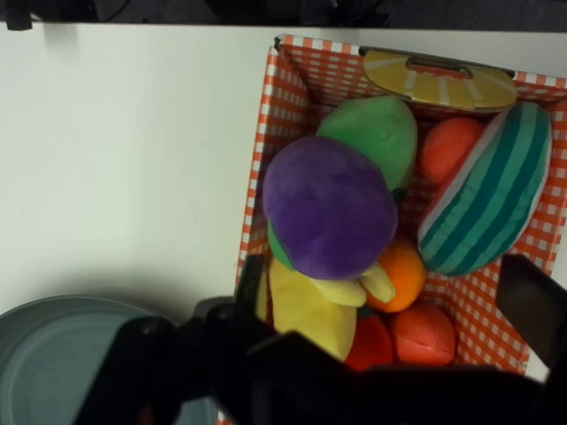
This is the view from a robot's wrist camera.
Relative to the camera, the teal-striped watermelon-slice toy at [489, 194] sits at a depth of 0.239 meters.
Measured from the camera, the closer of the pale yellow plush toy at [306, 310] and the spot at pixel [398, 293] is the pale yellow plush toy at [306, 310].
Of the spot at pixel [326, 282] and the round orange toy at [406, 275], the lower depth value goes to the spot at pixel [326, 282].
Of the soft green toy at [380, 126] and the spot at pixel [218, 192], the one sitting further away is the spot at pixel [218, 192].
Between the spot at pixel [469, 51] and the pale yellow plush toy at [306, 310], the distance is 0.230 meters.
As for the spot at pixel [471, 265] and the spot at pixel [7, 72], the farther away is the spot at pixel [7, 72].
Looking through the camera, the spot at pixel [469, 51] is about 0.322 meters away.
